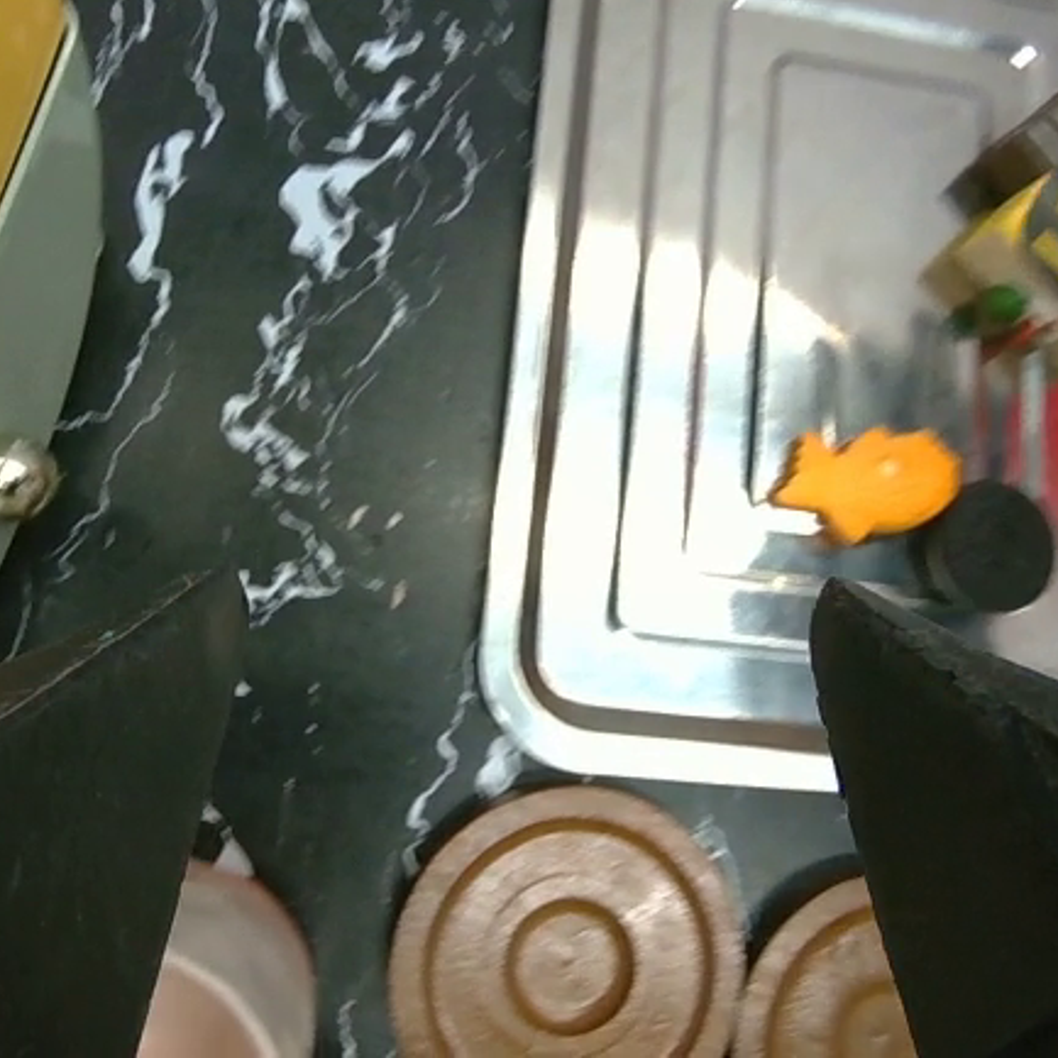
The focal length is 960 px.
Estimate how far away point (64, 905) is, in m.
0.095
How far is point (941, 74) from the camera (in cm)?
36.3
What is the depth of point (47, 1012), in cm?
9.2
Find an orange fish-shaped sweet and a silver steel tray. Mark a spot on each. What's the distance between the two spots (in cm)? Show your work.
Orange fish-shaped sweet: pixel (880, 485), depth ≈ 31.8 cm
Silver steel tray: pixel (783, 67), depth ≈ 35.3 cm
Difference across the image ≈ 15.7 cm
Depth difference = 35.3 - 31.8 = 3.5 cm
Distance = √(difference across the image² + depth difference²) = √(15.7² + 3.5²) = 16.1 cm
